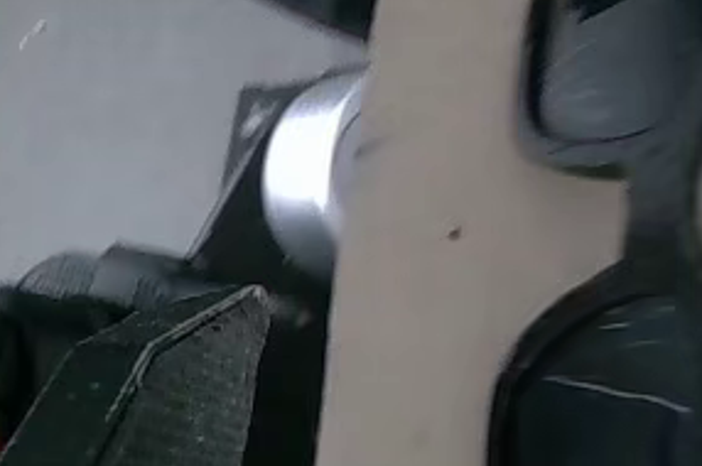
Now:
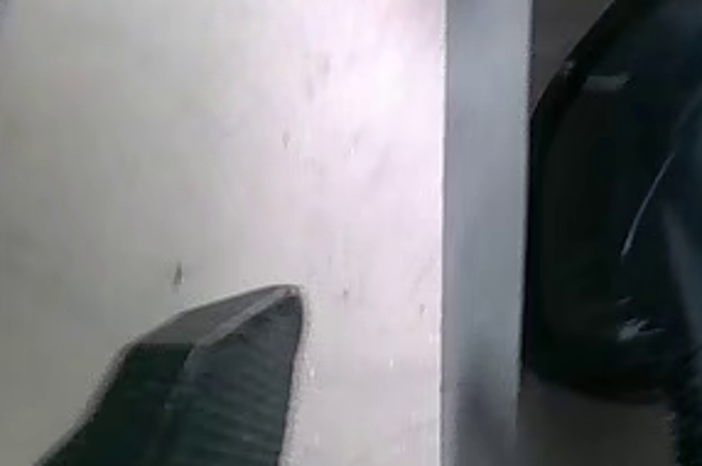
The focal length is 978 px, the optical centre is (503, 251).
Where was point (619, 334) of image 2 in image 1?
moved
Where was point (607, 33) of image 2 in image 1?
moved
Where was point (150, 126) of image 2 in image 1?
out of view
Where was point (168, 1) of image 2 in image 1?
out of view
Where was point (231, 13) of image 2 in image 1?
out of view
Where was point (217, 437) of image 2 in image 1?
on the gripper
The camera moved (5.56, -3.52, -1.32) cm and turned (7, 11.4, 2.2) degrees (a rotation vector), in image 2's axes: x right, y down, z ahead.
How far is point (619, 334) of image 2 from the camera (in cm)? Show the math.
Same point in image 1: it moved, so can't triangulate
Depth ≈ 10.9 cm
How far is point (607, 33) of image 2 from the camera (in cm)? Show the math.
Same point in image 1: it moved, so can't triangulate
Depth ≈ 12.6 cm
